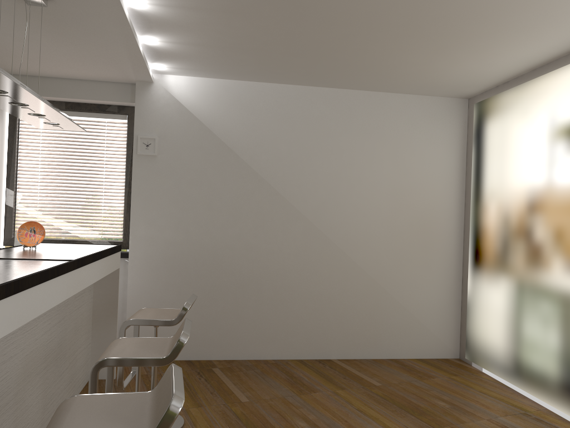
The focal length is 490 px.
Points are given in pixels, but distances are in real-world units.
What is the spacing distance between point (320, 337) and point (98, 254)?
2.52 metres

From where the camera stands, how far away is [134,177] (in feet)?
15.5

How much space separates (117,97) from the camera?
15.8 feet

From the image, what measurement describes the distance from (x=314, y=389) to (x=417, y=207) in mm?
2177

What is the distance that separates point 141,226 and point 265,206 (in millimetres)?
1207

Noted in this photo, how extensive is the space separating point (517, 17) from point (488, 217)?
2.10m

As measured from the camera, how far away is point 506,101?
454 cm

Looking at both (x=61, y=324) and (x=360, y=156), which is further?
(x=360, y=156)

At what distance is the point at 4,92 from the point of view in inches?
98.5

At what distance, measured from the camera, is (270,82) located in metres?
4.91

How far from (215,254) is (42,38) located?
2.35 metres

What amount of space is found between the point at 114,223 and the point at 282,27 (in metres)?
2.68

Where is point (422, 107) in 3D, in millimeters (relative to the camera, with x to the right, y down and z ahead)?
(1444, -1111, 5173)

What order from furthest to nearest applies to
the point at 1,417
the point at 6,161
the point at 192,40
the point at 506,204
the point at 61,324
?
the point at 6,161, the point at 506,204, the point at 192,40, the point at 61,324, the point at 1,417

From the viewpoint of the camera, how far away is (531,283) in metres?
4.09

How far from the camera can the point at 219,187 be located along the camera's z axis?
484 cm

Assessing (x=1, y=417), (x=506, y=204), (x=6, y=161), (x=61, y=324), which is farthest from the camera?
(x=6, y=161)

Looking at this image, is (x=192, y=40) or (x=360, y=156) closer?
(x=192, y=40)

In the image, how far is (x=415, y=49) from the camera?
3826 mm

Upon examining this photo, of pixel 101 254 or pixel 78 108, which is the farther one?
pixel 78 108

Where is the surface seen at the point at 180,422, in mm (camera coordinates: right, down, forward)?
(-707, 1402, 3328)

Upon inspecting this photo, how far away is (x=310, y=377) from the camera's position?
4407 millimetres

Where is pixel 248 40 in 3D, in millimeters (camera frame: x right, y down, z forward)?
(-278, -1320, 3770)
